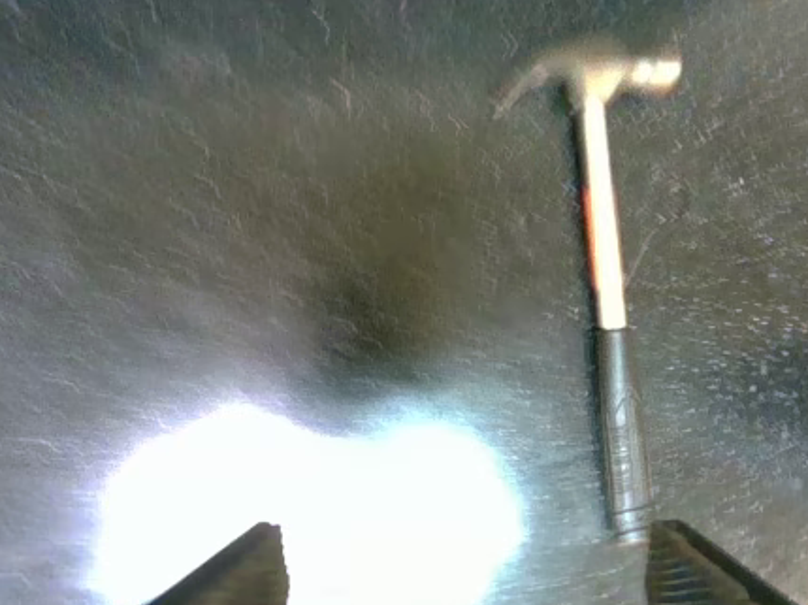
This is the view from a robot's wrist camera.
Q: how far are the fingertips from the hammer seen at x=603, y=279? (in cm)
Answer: 15.0
